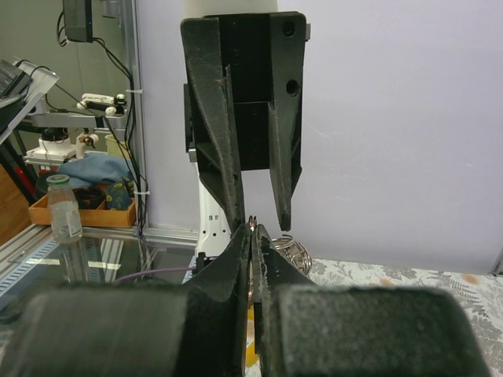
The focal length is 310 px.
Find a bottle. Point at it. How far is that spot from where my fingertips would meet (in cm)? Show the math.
Where the fingertips would meet: at (252, 230), depth ≈ 14.9 cm
Bottle: at (64, 206), depth ≈ 73.0 cm
Ahead = object depth − fingertip depth = 73.0 − 14.9 = 58.1 cm
Right of the fingertips ≈ -45.5 cm
Down from the fingertips ≈ 1.5 cm
Straight-line distance = √(ahead² + right² + down²) = √(58.1² + (-45.5)² + 1.5²) = 73.8 cm
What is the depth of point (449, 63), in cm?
66.7
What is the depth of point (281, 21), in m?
0.169
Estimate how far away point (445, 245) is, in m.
0.845
